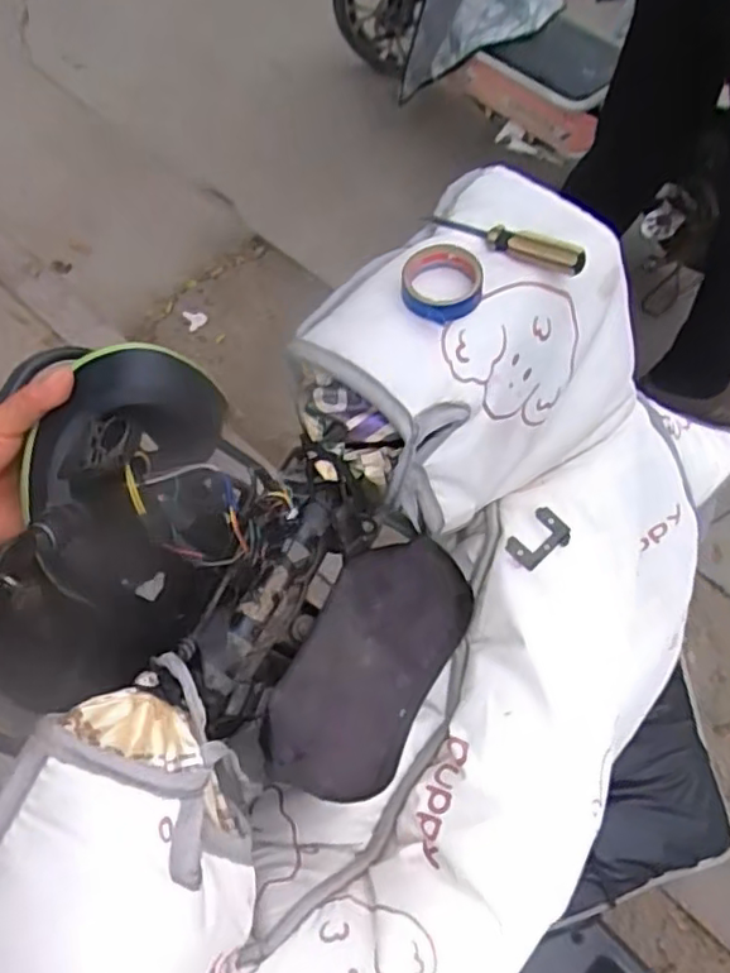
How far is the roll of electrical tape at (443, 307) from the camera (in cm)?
47.9
